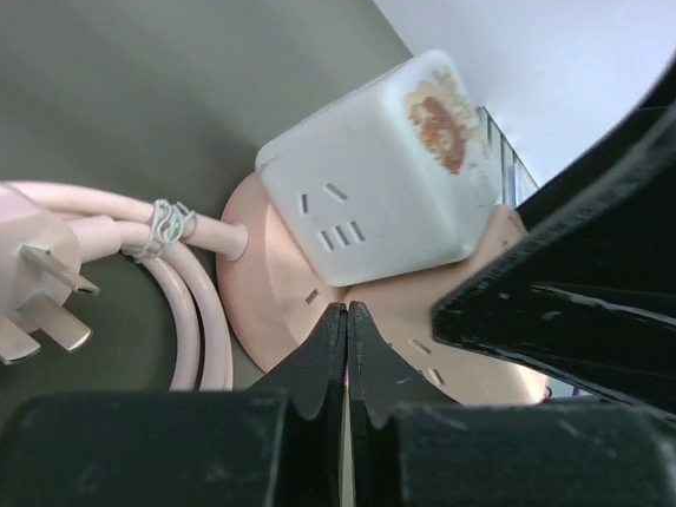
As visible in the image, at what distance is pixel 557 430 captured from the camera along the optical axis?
0.104 feet

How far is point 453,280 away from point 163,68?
131 mm

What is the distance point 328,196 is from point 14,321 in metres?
0.083

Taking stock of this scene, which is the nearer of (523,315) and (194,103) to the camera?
(523,315)

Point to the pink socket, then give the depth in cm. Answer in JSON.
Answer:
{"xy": [269, 305], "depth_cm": 14.7}

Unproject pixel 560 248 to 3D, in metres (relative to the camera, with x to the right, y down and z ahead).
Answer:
(0.054, -0.001, 0.110)

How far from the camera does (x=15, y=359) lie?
0.082m

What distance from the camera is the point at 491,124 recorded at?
1.542 feet

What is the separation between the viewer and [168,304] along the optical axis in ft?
0.493

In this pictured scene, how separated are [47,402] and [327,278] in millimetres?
120

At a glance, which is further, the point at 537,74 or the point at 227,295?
the point at 537,74

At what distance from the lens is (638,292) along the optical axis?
0.104 metres

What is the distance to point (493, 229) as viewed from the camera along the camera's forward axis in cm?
14.9

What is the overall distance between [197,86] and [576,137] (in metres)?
0.429

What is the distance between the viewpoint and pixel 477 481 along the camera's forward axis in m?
0.030

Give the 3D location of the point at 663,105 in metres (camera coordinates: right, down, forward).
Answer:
(0.104, -0.047, 0.144)

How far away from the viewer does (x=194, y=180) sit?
0.170 meters

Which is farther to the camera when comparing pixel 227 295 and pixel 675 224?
pixel 227 295
